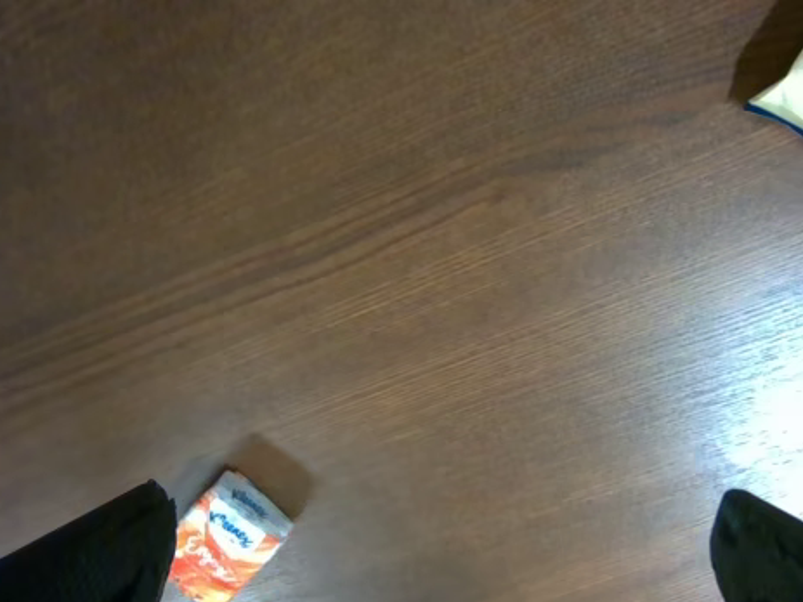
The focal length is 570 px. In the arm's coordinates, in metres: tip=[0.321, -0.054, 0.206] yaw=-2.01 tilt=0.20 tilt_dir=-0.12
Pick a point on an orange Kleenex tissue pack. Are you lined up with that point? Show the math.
Orange Kleenex tissue pack: at (231, 530)
Spot straight below the gripper: (468, 283)
Offset right in the image ≈ -0.138 m
Offset up in the image ≈ -0.150 m
Image right, in the arm's axes = (cos(yaw), sin(yaw)) = (cos(-2.01), sin(-2.01)) = (-0.425, -0.905)
Image up, in the arm's axes = (-sin(yaw), cos(yaw)) = (0.905, -0.425)
Move = offset right * image right + offset up * image up = -0.138 * (-0.425, -0.905) + (-0.150) * (0.905, -0.425) = (-0.077, 0.189) m
New position = tip + move = (0.321, -0.054) + (-0.077, 0.189) = (0.244, 0.135) m
Length of the move = sqrt((-0.077)^2 + 0.189^2) = 0.204 m
Lined up (within 0.02 m)? 0.204 >= 0.02, so no
